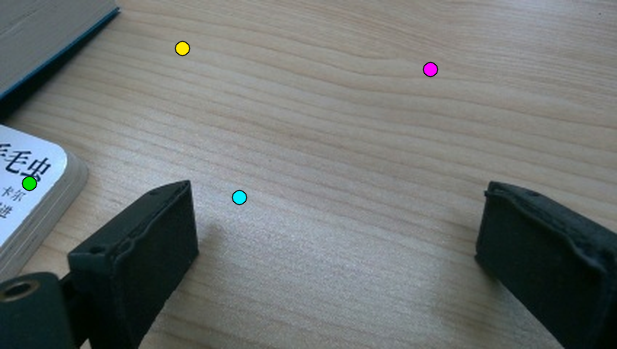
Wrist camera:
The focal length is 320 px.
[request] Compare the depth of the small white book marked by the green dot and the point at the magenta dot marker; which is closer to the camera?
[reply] small white book marked by the green dot
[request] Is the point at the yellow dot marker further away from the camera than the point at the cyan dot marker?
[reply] yes
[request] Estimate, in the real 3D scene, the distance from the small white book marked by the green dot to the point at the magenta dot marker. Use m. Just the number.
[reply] 0.148
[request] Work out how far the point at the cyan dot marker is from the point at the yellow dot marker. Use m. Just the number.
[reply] 0.078
